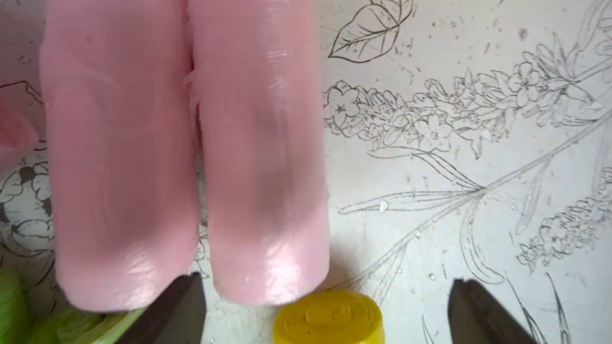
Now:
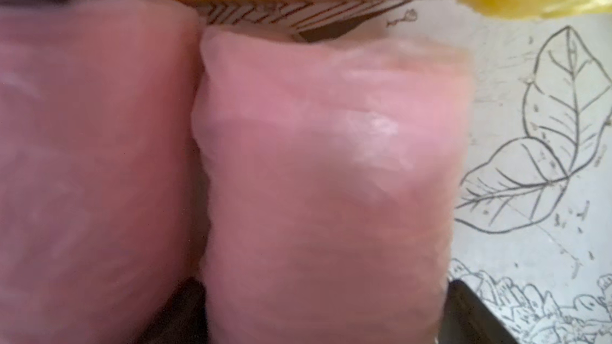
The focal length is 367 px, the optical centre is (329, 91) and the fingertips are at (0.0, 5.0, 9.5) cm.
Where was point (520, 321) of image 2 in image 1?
[384, 113]
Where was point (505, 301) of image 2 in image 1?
[374, 102]
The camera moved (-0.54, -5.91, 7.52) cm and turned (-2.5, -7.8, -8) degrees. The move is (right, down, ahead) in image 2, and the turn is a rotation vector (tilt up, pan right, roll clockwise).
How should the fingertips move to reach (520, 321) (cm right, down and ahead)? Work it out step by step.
Match in image 1: (384, 113)
Lens distortion: small
Corrected for the turn = (384, 113) rotated by (2.5, 7.8, 8) degrees = (434, 109)
Parallax in y = 109 − 321 = -212 px
Pixels from centre = 109 − 91 = 18 px
Depth = (focal length × move down − pixels from centre × move ahead) / parallax = (367 × (-5.91) − 18 × 7.52) / (-212) = (-2168.97 − 135.36) / (-212) = -2304.33 / (-212) = 10.9 cm
Right of the camera ≈ 5.8 cm
Down from the camera ≈ 6.5 cm
From the fingertips = (right, down, depth) − fingertips = (5.8, 6.5, 10.9) − (0.0, 5.0, 9.5) = (5.8, 1.5, 1.4) cm
Would the fingertips close on that exact spot? no
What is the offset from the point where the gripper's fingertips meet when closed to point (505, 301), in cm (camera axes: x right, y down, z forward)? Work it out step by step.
Match in image 1: (374, 102)
Lens distortion: small
Corrected for the turn = (374, 102) rotated by (2.5, 7.8, 8) degrees = (425, 96)
Parallax in y = 96 − 301 = -205 px
Pixels from centre = 96 − 91 = 5 px
Depth = (focal length × move down − pixels from centre × move ahead) / parallax = (367 × (-5.91) − 5 × 7.52) / (-205) = (-2168.97 − 37.6) / (-205) = -2206.57 / (-205) = 10.8 cm
Right of the camera ≈ 5.2 cm
Down from the camera ≈ 5.8 cm
From the fingertips = (right, down, depth) − fingertips = (5.2, 5.8, 10.8) − (0.0, 5.0, 9.5) = (5.2, 0.8, 1.3) cm
Would the fingertips close on that exact spot? no
